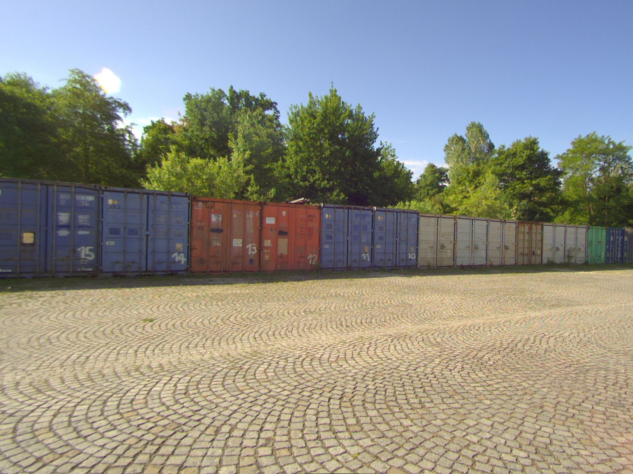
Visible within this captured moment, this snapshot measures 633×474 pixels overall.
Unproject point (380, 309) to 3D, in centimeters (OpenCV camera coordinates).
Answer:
(134, 145, 801)

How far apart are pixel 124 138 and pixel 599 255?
3656cm

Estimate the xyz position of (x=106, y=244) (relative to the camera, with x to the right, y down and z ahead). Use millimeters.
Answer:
(-6264, 219, 12075)

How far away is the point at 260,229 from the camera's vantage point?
14.3 meters

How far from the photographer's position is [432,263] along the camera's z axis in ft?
60.2

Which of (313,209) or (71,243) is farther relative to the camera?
(313,209)

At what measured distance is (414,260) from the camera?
1781cm

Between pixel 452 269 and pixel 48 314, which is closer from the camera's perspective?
pixel 48 314

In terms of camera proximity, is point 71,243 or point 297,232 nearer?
point 71,243

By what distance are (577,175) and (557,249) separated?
111ft

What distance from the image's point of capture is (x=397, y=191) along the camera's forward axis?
3982 cm

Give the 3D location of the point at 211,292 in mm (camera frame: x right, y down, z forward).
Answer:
(-2434, 1255, 9261)

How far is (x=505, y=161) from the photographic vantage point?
4632 cm

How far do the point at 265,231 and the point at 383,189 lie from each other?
82.2ft

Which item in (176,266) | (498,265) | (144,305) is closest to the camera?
(144,305)

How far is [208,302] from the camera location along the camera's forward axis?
826cm

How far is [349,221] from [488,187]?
19.4 m

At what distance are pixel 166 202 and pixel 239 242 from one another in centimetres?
269

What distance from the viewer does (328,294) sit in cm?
955

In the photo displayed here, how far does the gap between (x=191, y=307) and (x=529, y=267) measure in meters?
17.4

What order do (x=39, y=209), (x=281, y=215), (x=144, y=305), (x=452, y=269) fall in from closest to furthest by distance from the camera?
(x=144, y=305) < (x=39, y=209) < (x=281, y=215) < (x=452, y=269)

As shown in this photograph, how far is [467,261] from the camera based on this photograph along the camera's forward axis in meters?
19.5

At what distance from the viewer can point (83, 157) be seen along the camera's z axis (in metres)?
30.9
